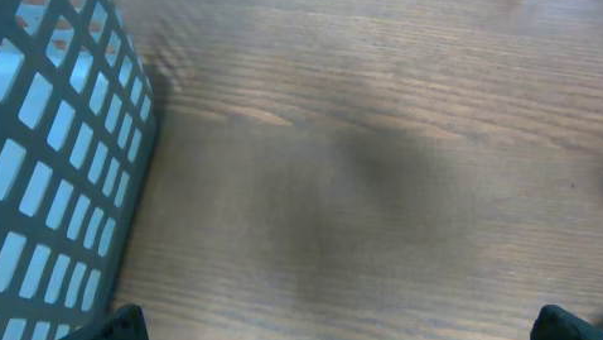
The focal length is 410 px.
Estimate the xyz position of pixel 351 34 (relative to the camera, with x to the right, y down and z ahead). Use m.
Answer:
(0.052, -0.138, 0.420)

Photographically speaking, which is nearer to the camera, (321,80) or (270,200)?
(270,200)

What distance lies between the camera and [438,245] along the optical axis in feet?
1.06

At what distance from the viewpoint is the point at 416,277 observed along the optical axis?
31.4cm

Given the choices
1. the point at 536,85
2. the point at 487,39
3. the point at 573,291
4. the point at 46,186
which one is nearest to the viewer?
the point at 46,186

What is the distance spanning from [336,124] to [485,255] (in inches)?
6.73

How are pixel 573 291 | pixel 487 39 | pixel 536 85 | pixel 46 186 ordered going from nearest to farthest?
pixel 46 186, pixel 573 291, pixel 536 85, pixel 487 39

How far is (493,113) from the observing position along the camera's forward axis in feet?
1.22

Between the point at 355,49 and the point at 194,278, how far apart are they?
0.26m

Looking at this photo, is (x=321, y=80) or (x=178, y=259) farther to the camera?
(x=321, y=80)

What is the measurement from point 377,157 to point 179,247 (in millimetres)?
182

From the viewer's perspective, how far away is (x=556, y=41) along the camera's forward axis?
405mm

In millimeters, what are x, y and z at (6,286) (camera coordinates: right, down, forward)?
(-135, 54, 198)

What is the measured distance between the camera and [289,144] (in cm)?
36.9

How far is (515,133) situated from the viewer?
14.28 inches

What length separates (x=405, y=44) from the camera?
0.41 metres

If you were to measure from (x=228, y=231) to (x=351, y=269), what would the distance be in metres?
0.10

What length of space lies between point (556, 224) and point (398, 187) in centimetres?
13.7

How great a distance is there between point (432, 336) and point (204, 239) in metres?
0.19

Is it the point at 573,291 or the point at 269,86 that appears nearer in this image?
the point at 573,291

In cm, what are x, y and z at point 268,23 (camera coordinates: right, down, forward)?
(-3.3, -15.1, 43.1)

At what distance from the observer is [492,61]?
398 mm

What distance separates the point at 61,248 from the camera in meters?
0.24
